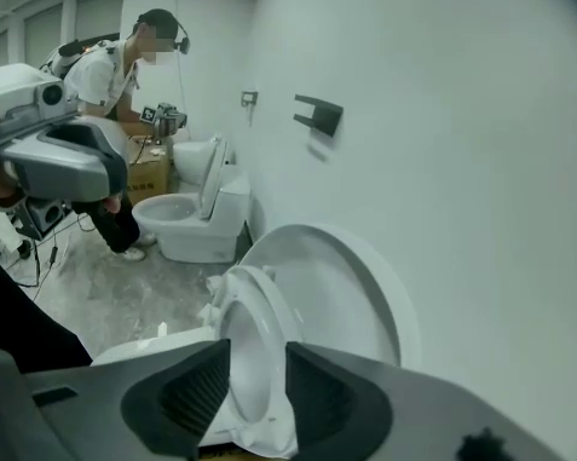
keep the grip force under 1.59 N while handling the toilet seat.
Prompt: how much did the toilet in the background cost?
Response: can't tell from the photo

Prompt: Who is nearer to the camera, the spot at column 237, row 154 or the spot at column 136, row 177?
Response: The spot at column 136, row 177.

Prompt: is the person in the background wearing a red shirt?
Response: no, their shirt is white.

Prompt: Estimate the distance from the camera to the spot at column 137, row 370. Measure in millimetres.
Response: 39 mm.

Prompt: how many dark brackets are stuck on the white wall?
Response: two

Prompt: What distance separates the spot at column 327, row 263 from the camera, in millimetres?
Response: 230 mm.

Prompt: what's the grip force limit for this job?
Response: 1.59 N

Prompt: Please report the distance between the lens and the lid at column 355, row 293. Measure in millimetres.
Response: 192 mm.

